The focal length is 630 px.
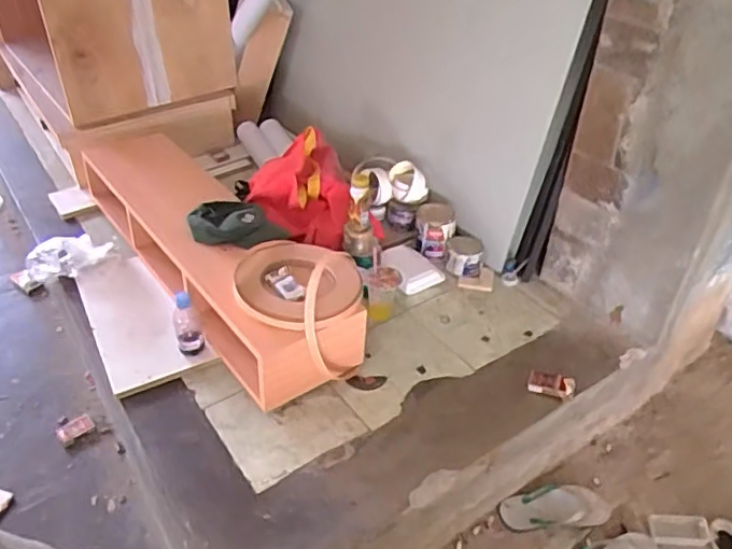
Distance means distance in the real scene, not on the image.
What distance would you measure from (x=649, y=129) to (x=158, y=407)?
1200 millimetres

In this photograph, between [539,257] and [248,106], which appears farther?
[248,106]

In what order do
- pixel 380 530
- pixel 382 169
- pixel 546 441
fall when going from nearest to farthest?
1. pixel 380 530
2. pixel 546 441
3. pixel 382 169

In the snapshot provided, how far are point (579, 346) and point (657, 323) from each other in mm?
180

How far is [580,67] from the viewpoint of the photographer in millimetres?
1473

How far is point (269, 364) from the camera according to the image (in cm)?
127.0

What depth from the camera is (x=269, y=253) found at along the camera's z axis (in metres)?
1.452

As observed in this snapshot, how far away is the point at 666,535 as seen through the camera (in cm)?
146.7

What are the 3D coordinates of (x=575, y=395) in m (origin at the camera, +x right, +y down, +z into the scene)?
(0.456, 0.264, 1.393)

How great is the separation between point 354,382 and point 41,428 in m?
0.832

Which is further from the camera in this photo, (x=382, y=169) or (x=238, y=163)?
(x=238, y=163)

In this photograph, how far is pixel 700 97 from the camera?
48.93 inches

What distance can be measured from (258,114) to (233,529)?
1554 mm

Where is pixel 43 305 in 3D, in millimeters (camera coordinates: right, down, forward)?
(-1039, 99, 1978)

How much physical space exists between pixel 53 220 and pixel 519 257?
149.1 cm

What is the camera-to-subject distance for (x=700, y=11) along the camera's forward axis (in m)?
1.184

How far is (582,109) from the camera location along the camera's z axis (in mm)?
1486

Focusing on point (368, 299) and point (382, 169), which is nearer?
point (368, 299)

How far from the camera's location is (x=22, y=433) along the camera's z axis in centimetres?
155.5

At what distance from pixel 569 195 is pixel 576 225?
77 mm

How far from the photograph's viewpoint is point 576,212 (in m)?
1.582

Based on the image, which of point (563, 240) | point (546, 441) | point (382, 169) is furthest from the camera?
point (382, 169)

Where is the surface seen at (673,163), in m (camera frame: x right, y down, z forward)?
(0.641, -0.233, 1.336)
